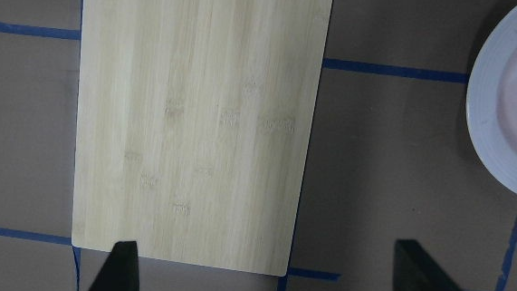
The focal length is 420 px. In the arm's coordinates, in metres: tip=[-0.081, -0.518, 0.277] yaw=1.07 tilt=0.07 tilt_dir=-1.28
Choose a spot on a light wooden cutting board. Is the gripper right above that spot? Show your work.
Light wooden cutting board: pixel (202, 53)
Going straight down, the gripper lands at: (256, 112)
Offset right in the picture: about -0.054 m
Offset up in the picture: about 0.063 m
Picture right, in the arm's axes = (cos(yaw), sin(yaw)) = (cos(1.07), sin(1.07)) = (0.480, 0.877)
Picture up, in the arm's axes = (-sin(yaw), cos(yaw)) = (-0.877, 0.480)
Move = offset right * picture right + offset up * picture up = -0.054 * (0.480, 0.877) + 0.063 * (-0.877, 0.480) = (-0.081, -0.017) m
New position = tip + move = (-0.081, -0.518) + (-0.081, -0.017) = (-0.162, -0.535) m
Distance to move = sqrt((-0.081)^2 + (-0.017)^2) = 0.083 m
Lined up (within 0.02 m)? 0.083 >= 0.02, so no
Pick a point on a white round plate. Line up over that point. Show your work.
White round plate: pixel (492, 92)
Going straight down, the gripper lands at: (256, 112)
Offset right in the picture: about 0.221 m
Offset up in the picture: about 0.022 m
Picture right, in the arm's axes = (cos(yaw), sin(yaw)) = (cos(1.07), sin(1.07)) = (0.480, 0.877)
Picture up, in the arm's axes = (-sin(yaw), cos(yaw)) = (-0.877, 0.480)
Move = offset right * picture right + offset up * picture up = 0.221 * (0.480, 0.877) + 0.022 * (-0.877, 0.480) = (0.087, 0.204) m
New position = tip + move = (-0.081, -0.518) + (0.087, 0.204) = (0.006, -0.314) m
Distance to move = sqrt(0.087^2 + 0.204^2) = 0.222 m
Lined up before moving (within 0.02 m)? 0.222 >= 0.02, so no
